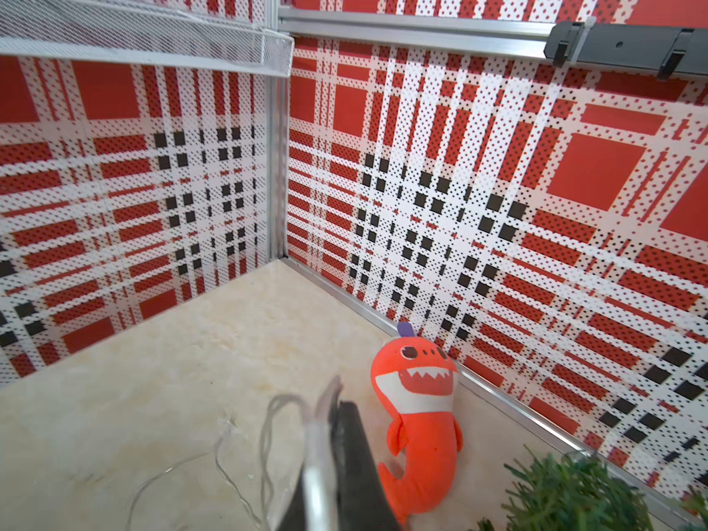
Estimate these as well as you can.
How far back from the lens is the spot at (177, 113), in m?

About 0.465 m

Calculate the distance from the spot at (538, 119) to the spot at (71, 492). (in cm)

About 67.4 cm

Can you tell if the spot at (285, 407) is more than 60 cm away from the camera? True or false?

False

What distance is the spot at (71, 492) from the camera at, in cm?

About 30.6 cm

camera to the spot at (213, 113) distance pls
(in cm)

About 51.3 cm

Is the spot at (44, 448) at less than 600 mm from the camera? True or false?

True

